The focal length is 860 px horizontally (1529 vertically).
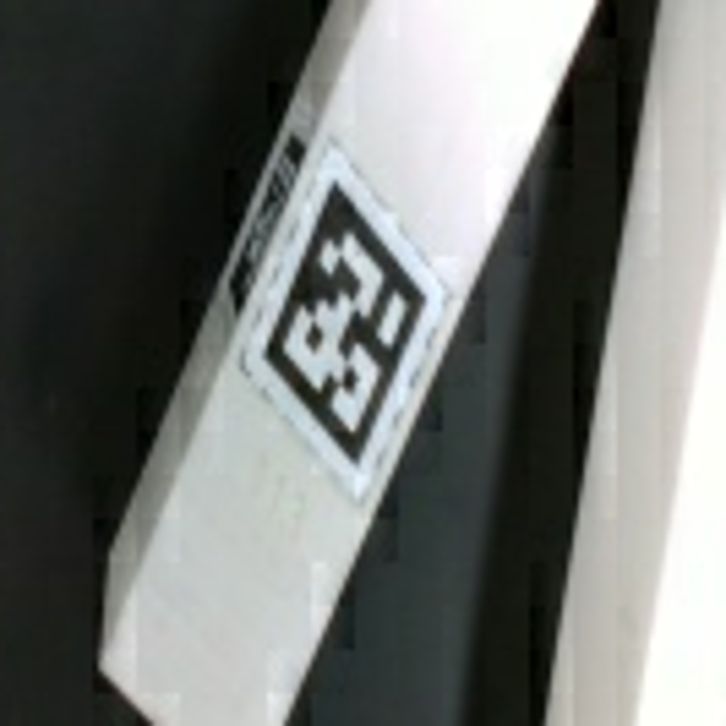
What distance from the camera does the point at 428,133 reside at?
0.464ft

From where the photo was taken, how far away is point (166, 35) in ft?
0.52

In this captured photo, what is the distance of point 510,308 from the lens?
0.593 ft

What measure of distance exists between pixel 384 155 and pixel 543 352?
57mm

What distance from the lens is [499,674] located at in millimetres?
192

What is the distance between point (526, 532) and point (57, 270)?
0.10 meters

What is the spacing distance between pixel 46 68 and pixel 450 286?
0.08m

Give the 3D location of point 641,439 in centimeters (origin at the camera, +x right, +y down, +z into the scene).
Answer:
(5.2, 0.8, 16.9)

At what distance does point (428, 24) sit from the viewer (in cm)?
13.9

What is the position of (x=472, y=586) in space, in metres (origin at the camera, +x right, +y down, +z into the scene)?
(0.023, 0.027, 0.187)

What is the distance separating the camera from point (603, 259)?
0.18 m

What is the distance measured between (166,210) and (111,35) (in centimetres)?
2.0

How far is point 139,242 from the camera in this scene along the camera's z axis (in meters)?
0.16

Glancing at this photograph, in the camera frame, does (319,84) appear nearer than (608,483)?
Yes

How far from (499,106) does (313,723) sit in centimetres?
8.4

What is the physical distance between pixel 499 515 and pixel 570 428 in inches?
0.71

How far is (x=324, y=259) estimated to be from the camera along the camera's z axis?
0.14 m

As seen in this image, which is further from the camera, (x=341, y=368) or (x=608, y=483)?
(x=608, y=483)

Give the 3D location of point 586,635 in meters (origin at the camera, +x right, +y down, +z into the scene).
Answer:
(0.045, 0.031, 0.180)

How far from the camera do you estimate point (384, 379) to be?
145 mm

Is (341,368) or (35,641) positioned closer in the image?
(341,368)
